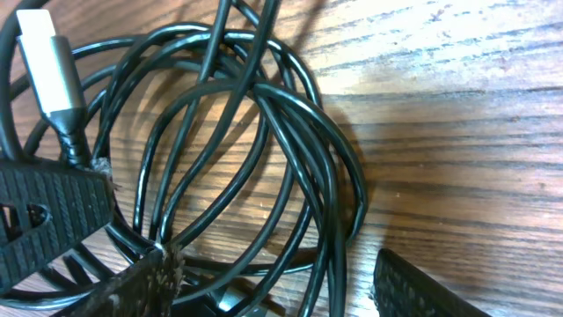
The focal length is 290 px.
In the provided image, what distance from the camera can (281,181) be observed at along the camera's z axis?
11.8 centimetres

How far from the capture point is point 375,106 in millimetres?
100

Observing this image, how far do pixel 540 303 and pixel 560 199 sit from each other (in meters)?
0.033

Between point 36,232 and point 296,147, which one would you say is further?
point 296,147

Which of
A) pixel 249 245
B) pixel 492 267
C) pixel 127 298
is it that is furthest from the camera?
pixel 249 245

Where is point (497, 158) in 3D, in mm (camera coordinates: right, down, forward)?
(68, 0, 88)

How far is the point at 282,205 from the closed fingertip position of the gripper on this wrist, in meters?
0.025

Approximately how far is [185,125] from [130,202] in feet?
0.207

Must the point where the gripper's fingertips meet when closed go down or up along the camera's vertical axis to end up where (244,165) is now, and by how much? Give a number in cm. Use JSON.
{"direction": "up", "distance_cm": 3.2}

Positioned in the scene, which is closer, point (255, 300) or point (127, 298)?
point (127, 298)

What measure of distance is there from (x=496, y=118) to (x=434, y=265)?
53 mm

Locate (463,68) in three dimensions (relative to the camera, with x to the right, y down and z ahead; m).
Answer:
(0.058, -0.028, 0.088)

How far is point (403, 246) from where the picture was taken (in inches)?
4.02

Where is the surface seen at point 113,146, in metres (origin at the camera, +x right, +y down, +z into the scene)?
(-0.092, -0.006, 0.158)

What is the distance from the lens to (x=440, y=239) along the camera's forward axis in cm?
9.7

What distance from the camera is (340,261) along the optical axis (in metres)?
0.103

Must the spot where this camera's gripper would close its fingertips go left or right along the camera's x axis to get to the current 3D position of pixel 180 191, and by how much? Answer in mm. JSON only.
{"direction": "left", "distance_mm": 46}

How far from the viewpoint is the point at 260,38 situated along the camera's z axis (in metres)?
0.100

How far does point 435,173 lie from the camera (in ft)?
0.312

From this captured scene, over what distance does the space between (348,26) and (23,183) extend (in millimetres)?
111

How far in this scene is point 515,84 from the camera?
0.084m

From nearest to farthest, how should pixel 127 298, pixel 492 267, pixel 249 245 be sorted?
pixel 127 298
pixel 492 267
pixel 249 245

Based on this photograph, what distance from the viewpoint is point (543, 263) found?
0.282 feet

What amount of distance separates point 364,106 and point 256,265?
0.267ft

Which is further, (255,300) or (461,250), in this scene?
(255,300)

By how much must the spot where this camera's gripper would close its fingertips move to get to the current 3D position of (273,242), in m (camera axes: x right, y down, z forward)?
(-0.002, 0.002, 0.029)
